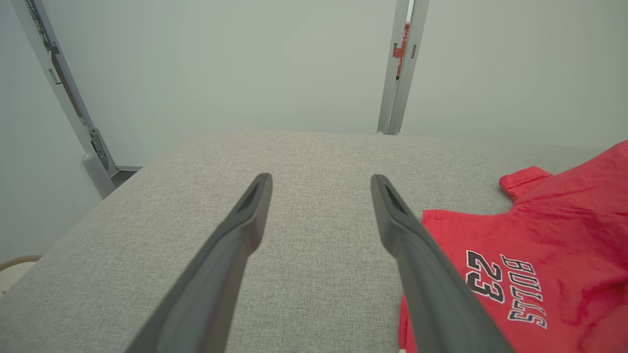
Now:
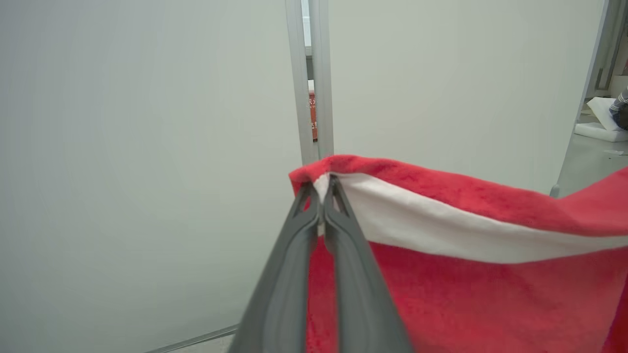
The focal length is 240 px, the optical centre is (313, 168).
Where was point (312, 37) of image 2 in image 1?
out of view
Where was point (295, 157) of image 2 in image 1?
[381, 29]
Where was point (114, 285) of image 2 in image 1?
[229, 113]
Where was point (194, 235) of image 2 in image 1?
[289, 85]
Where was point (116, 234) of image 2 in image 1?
[238, 71]
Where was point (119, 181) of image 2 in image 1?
[248, 26]
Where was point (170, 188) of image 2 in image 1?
[280, 39]
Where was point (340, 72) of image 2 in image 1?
out of view
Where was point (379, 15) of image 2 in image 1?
out of view
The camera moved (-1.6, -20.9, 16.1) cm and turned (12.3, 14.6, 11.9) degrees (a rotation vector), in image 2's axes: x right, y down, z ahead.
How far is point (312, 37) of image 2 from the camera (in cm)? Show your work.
Match in image 1: out of view, so can't triangulate
Depth by eye: about 47.3 cm
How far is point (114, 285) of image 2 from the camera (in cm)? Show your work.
Match in image 1: (229, 113)
Lens distortion: too large to triangulate
Depth by eye: about 52.3 cm
